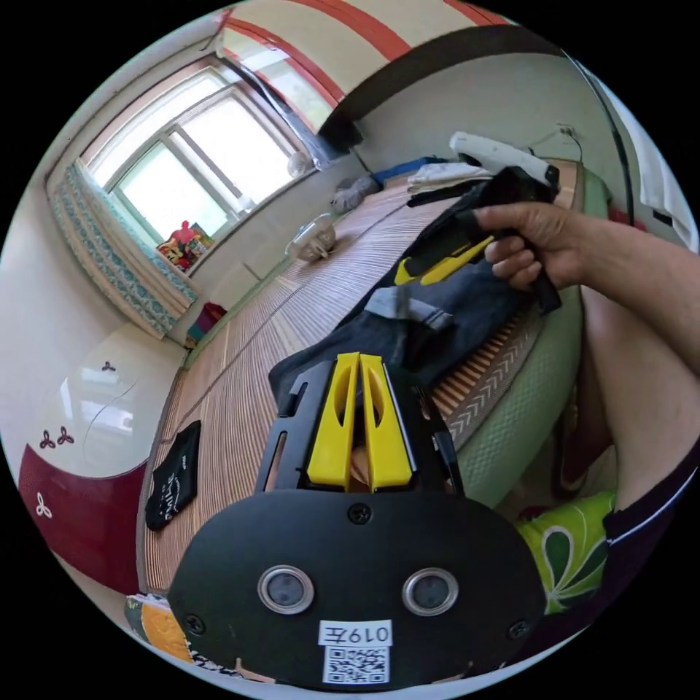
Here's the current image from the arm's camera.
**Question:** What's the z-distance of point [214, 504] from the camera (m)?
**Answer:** 0.398 m

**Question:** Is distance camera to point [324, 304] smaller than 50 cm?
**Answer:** No

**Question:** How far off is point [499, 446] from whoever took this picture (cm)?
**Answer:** 23.6 cm

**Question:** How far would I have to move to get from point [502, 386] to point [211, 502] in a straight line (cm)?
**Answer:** 76.4 cm

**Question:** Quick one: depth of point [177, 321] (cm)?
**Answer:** 172.5 cm

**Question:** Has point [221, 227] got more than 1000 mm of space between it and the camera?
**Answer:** Yes

